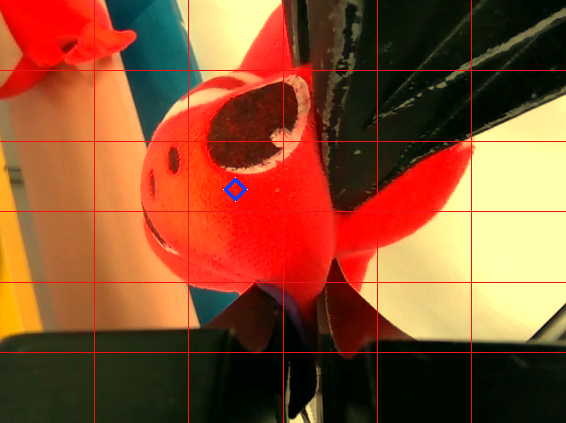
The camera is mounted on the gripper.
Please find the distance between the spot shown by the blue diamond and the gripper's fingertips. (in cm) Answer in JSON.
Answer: {"value_cm": 6.7}
